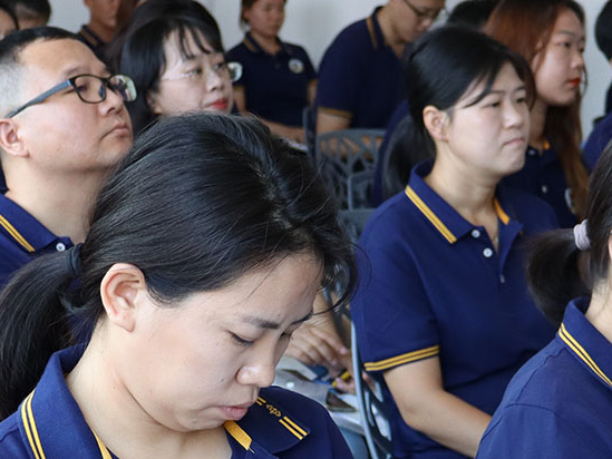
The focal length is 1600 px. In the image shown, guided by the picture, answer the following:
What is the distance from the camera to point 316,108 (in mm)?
6502

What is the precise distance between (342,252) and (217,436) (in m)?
0.20

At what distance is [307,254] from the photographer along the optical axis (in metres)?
1.38

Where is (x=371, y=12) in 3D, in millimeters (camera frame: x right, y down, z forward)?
(297, -974, 7213)

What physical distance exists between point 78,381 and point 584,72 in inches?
115

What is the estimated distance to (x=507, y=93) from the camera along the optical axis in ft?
9.54

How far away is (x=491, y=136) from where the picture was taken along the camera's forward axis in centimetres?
284

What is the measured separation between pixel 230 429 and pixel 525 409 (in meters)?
0.39

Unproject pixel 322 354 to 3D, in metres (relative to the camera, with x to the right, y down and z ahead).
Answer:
(0.03, 0.24, 3.01)

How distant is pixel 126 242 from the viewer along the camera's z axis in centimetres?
137

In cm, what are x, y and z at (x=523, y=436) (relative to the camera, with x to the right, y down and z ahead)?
(23, 22, 167)

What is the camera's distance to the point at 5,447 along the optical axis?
1.33 metres

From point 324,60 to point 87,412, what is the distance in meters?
5.12

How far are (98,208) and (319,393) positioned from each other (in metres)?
1.51

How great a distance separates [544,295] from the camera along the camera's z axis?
6.66 feet

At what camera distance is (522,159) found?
289cm

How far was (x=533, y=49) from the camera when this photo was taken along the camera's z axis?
4135 mm
